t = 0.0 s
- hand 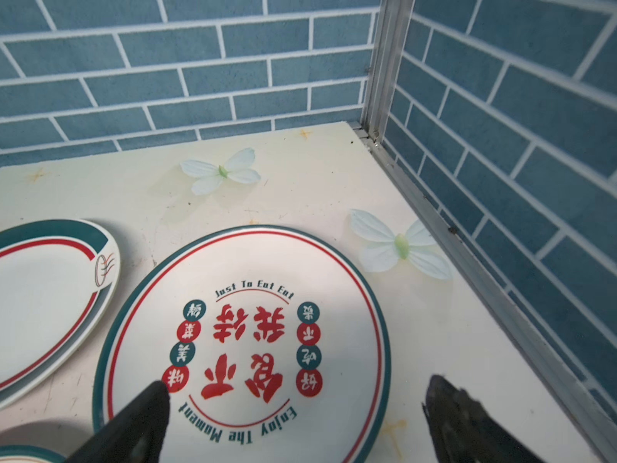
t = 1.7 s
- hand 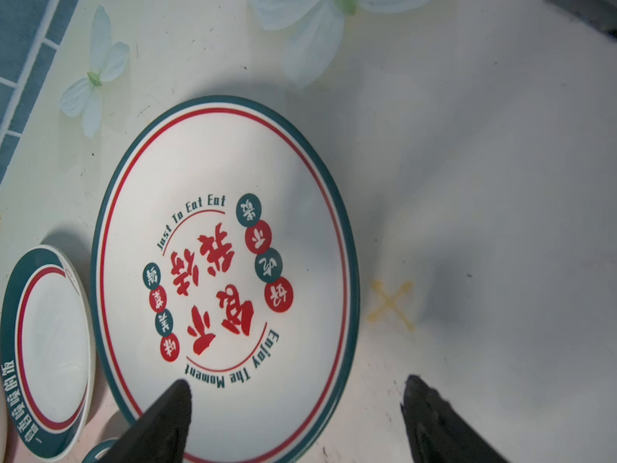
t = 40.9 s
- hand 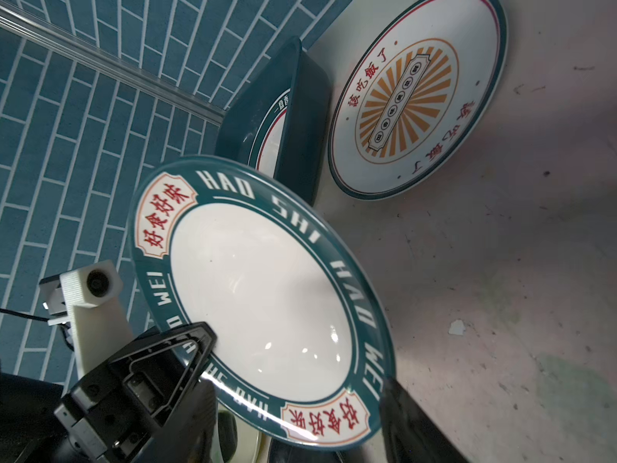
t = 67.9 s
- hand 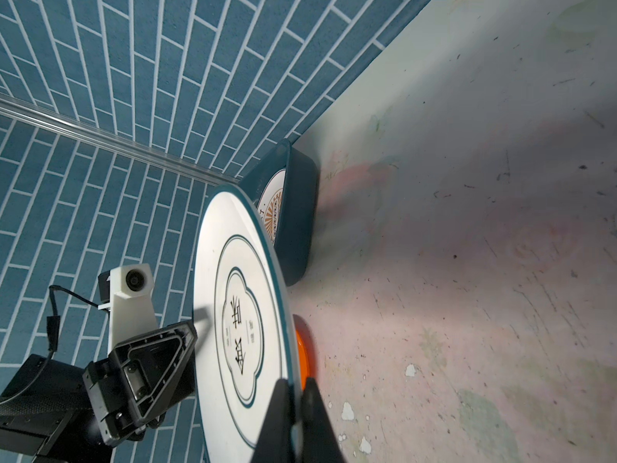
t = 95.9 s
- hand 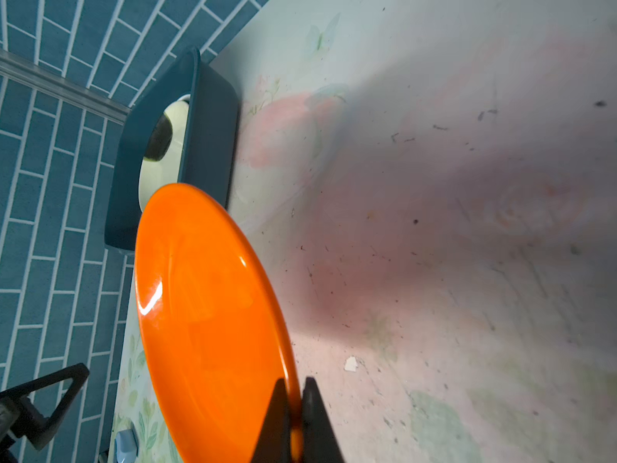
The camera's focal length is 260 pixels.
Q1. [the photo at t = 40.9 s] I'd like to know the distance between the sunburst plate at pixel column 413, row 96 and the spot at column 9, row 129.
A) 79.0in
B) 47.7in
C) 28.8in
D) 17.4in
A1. C)

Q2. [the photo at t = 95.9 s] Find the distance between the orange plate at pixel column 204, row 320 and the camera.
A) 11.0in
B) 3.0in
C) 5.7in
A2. C)

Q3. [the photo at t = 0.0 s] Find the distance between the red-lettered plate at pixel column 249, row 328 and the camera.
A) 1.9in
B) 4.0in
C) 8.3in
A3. C)

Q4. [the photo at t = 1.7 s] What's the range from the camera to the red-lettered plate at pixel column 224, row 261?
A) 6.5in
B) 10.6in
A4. A)

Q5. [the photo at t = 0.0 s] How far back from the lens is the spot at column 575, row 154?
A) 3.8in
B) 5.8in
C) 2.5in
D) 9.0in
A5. D)

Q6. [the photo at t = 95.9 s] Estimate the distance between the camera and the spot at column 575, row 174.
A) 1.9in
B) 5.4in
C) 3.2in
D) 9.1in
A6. B)

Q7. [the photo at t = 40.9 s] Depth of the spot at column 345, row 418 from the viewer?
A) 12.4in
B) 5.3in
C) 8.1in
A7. B)

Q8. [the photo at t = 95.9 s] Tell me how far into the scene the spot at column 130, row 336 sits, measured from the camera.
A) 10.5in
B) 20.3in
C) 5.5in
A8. B)

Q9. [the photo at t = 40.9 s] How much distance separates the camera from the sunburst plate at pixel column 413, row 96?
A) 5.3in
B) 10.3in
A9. B)

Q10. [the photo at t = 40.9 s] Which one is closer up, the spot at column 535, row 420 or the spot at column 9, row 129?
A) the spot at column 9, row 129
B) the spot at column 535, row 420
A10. B)

